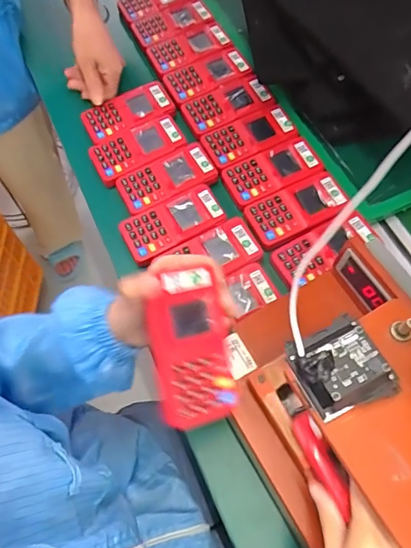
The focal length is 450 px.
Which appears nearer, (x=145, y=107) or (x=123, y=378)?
(x=123, y=378)

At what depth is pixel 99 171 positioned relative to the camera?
0.569 m

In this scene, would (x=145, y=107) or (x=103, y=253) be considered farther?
(x=103, y=253)

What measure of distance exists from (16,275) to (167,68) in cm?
61.3

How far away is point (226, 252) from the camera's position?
0.518m

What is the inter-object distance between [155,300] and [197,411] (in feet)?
0.305

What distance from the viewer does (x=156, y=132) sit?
0.581 metres

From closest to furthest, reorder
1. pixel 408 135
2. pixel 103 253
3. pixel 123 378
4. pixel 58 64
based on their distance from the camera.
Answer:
pixel 408 135, pixel 123 378, pixel 58 64, pixel 103 253

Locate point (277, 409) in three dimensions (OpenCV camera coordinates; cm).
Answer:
(6.1, 11.4, 37.9)

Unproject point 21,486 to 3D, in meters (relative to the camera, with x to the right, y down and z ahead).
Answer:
(-0.112, 0.129, 0.270)

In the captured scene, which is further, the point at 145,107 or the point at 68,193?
the point at 68,193

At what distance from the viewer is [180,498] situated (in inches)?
20.69

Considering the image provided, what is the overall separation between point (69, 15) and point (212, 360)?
50.5 centimetres

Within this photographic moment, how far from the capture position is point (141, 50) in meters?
0.653

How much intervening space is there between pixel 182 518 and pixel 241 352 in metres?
0.221

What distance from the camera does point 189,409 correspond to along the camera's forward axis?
0.346m

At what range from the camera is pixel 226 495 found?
466 mm

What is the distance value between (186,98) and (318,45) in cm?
18.9

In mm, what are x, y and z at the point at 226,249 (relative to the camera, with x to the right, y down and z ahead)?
(24, -29, 518)

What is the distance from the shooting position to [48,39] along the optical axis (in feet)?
2.005

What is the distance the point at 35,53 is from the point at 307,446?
0.625 metres

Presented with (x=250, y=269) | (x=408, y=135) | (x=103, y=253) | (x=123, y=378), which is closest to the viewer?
(x=408, y=135)

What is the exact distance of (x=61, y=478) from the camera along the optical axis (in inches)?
11.67
